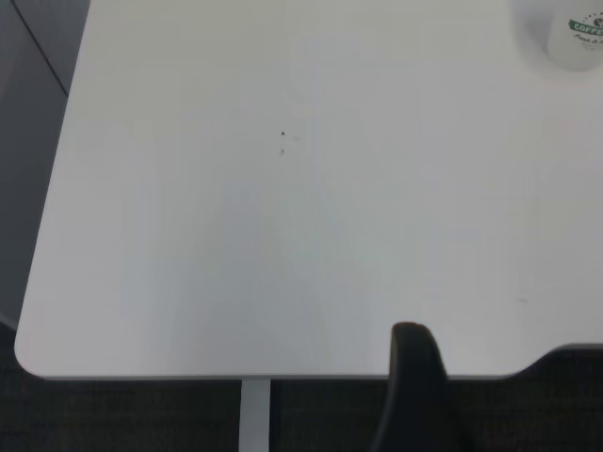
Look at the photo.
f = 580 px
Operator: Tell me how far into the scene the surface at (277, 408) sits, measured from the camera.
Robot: Roughly 129.0 cm.
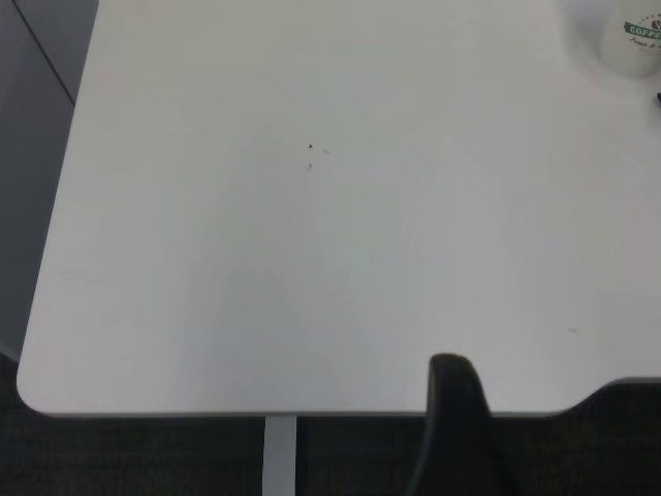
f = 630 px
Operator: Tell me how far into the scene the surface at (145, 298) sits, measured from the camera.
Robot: Roughly 50.6 cm.
